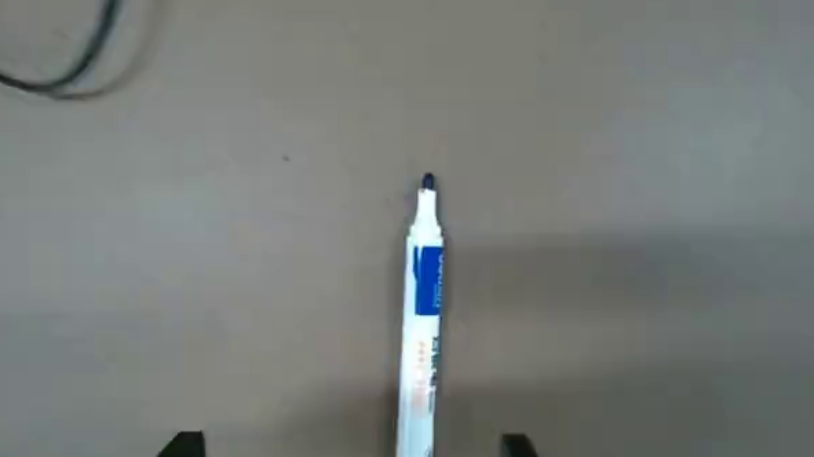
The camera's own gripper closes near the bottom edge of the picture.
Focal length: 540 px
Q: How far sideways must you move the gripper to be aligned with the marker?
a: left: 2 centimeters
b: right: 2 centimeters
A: b
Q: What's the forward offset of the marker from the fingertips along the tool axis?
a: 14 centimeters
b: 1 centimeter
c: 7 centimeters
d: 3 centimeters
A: c
